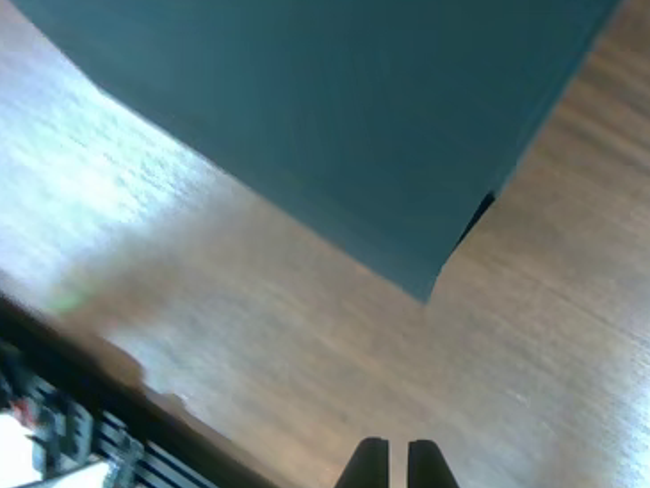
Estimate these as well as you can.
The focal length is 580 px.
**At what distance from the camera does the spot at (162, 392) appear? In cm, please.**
Approx. 43.8 cm.

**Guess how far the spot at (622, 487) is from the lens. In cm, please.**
Approx. 28.1 cm.

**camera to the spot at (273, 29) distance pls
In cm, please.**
Approx. 19.2 cm.

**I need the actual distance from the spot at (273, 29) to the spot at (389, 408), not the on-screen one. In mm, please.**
Approx. 229 mm.

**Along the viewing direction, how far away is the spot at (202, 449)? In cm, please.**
Approx. 44.2 cm.

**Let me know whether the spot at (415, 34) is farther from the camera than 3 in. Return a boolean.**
True

